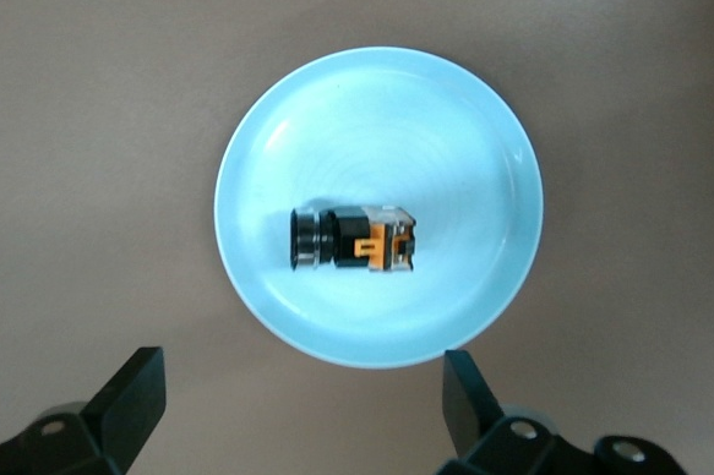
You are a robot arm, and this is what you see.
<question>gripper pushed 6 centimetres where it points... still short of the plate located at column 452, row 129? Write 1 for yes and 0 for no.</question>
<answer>1</answer>
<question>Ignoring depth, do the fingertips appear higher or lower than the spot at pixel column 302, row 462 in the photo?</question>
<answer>In the photo, the fingertips appear higher than the spot at pixel column 302, row 462.</answer>
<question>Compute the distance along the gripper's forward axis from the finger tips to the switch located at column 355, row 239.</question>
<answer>Looking down the gripper's axis, the fingertips are behind the switch located at column 355, row 239 by 88 millimetres.</answer>
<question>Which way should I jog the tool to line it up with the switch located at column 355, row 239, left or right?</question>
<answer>Measured against the claw, the switch located at column 355, row 239 lies right.</answer>
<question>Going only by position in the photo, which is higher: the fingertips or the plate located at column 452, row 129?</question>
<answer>The plate located at column 452, row 129 is higher in the photo.</answer>
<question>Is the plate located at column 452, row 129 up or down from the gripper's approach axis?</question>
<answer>In the gripper frame, the vertical direction toward the plate located at column 452, row 129 is up.</answer>
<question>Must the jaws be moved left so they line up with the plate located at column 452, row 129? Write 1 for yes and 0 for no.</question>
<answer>0</answer>
